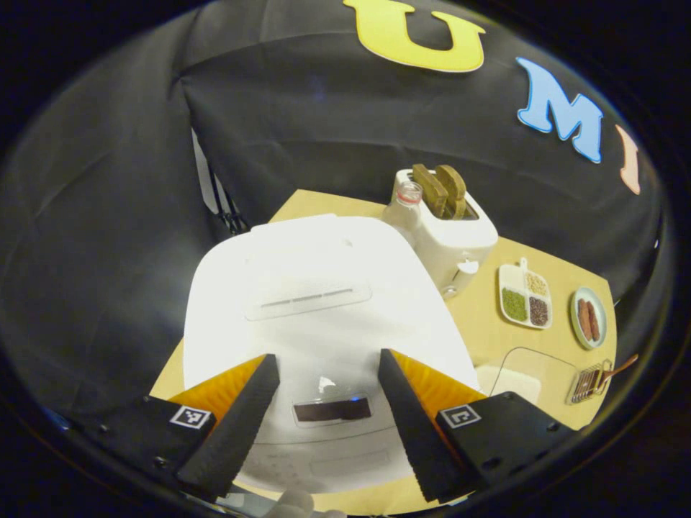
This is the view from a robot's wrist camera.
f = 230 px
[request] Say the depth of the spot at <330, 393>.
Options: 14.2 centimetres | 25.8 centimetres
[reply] 14.2 centimetres
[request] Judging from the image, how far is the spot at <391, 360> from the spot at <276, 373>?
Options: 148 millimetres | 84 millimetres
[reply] 84 millimetres
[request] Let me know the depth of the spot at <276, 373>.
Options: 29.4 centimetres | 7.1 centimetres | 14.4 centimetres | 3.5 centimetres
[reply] 14.4 centimetres
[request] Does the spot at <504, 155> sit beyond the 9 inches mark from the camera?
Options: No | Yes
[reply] Yes
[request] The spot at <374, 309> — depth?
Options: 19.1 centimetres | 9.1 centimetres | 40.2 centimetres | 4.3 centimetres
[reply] 19.1 centimetres
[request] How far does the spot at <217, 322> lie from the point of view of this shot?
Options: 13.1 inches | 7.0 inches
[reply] 7.0 inches
